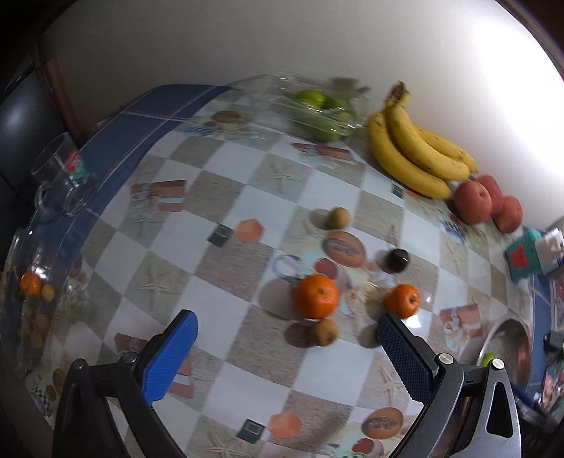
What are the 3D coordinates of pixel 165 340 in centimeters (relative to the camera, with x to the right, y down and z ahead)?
(-5.1, 4.0, 7.6)

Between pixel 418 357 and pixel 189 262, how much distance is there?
21.3 cm

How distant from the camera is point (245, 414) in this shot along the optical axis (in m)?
0.15

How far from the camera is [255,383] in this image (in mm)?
168

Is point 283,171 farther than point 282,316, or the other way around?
point 283,171

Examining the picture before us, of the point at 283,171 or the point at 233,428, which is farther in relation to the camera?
the point at 283,171

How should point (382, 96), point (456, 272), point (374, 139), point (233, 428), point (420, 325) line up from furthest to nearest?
point (382, 96) → point (374, 139) → point (456, 272) → point (420, 325) → point (233, 428)

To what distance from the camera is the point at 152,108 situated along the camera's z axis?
0.34 m

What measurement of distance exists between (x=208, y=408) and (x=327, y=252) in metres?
0.20

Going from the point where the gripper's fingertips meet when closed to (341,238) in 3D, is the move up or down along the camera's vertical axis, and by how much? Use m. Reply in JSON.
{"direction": "up", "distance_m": 0.045}

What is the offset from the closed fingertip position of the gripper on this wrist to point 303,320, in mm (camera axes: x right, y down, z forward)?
(17, 34, 67)

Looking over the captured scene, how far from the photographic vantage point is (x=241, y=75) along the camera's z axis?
35.5cm

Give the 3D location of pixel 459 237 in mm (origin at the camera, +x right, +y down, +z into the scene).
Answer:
(269, -16, 255)

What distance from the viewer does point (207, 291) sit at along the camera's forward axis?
7.91 inches

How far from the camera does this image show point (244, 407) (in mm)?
157

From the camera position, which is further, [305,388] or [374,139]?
[374,139]

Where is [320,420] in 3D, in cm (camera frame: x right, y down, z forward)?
(3.3, 16.4, 15.5)

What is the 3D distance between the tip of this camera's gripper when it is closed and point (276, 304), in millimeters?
75

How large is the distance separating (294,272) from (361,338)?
0.317 ft

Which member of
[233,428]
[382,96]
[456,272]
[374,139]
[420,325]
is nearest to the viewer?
[233,428]

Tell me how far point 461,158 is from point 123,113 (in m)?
0.71

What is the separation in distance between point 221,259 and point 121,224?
0.506ft

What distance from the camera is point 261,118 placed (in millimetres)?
320

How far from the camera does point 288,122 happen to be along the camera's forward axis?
1.012 ft

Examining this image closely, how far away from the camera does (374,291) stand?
0.706 feet

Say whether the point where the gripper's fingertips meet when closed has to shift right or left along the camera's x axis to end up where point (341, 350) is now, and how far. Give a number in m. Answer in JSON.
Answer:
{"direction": "right", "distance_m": 0.054}

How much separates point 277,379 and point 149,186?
0.28 metres
